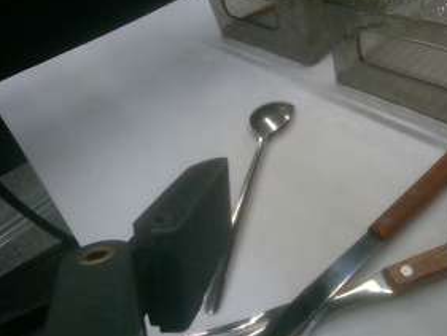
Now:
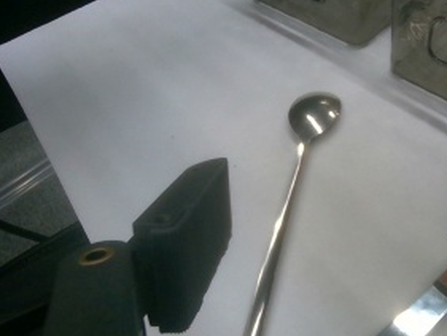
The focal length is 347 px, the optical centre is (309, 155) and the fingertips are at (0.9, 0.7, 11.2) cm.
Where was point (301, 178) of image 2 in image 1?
[259, 166]
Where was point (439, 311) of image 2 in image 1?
[371, 249]
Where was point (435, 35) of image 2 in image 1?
[364, 45]
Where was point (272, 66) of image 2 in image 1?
[237, 84]
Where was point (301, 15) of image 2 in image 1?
[261, 44]
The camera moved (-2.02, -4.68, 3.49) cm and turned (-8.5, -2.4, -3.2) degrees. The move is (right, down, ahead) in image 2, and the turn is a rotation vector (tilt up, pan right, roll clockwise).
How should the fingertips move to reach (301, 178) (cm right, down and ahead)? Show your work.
Same point in image 1: (259, 166)
Lens distortion: small
Without the rotation = (259, 166) rotated by (8.5, 2.4, 3.2) degrees = (274, 112)
Parallax in y = 112 - 178 = -66 px
Pixels from centre = 112 - 155 = -43 px
Depth = (focal length * move down - pixels from centre * move ahead) / parallax = (347 * (-4.68) - (-43) * 3.49) / (-66) = (-1623.96 - (-150.07)) / (-66) = -1473.89 / (-66) = 22.3 cm
Right of the camera = (x - centre x) * depth / focal length = (301 - 309) * 22.3 / 347 = -0.5 cm
Down from the camera = (y - centre y) * depth / focal length = (178 - 155) * 22.3 / 347 = 1.5 cm
Offset = (right, down, depth) - fingertips = (-0.5, 1.5, 22.3) - (0.9, 0.7, 11.2) = (-1.4, 0.8, 11.1) cm
Between the fingers? no
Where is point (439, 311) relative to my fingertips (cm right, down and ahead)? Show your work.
Same point in image 1: (371, 249)
Lens distortion: small
Without the rotation = (371, 249) rotated by (8.5, 2.4, 3.2) degrees = (380, 200)
Parallax in y = 200 - 311 = -111 px
Pixels from centre = 200 - 155 = 45 px
Depth = (focal length * move down - pixels from centre * move ahead) / parallax = (347 * (-4.68) - 45 * 3.49) / (-111) = (-1623.96 - 157.05) / (-111) = -1781.01 / (-111) = 16.0 cm
Right of the camera = (x - centre x) * depth / focal length = (439 - 309) * 16.0 / 347 = 6.0 cm
Down from the camera = (y - centre y) * depth / focal length = (311 - 155) * 16.0 / 347 = 7.2 cm
Offset = (right, down, depth) - fingertips = (6.0, 7.2, 16.0) - (0.9, 0.7, 11.2) = (5.1, 6.5, 4.8) cm
Between the fingers? no
